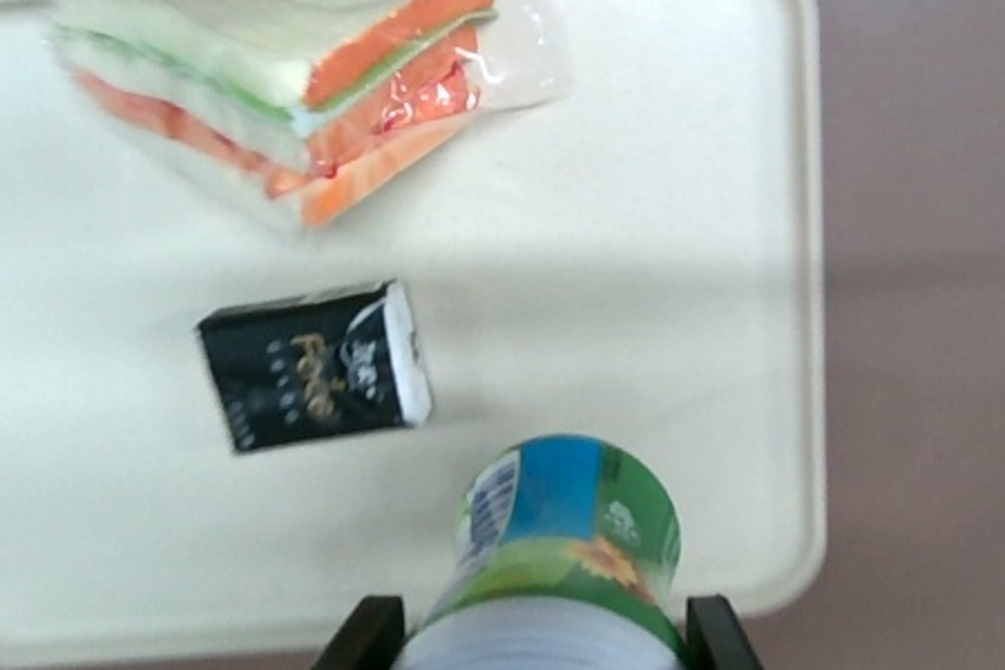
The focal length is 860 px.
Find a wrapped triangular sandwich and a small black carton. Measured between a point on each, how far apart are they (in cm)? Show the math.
Wrapped triangular sandwich: pixel (309, 72), depth ≈ 22.5 cm
Small black carton: pixel (311, 367), depth ≈ 31.3 cm
Difference in the image plane ≈ 8.6 cm
Depth difference = 31.3 − 22.5 = 8.8 cm
Distance = √(difference in the image plane² + depth difference²) = √(8.6² + 8.8²) = 12.3 cm
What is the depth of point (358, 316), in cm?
31.0
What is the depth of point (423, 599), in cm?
37.1
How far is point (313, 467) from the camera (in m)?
0.355
